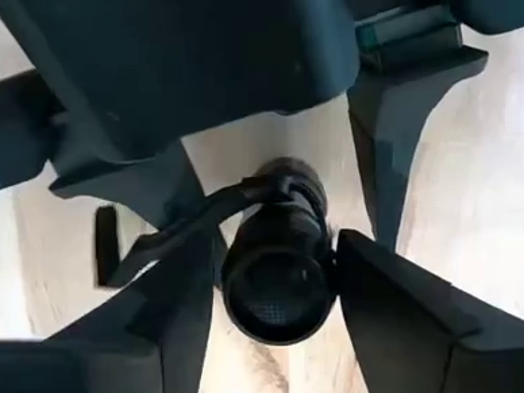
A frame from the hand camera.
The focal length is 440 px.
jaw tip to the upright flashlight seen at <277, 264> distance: 1.3 cm
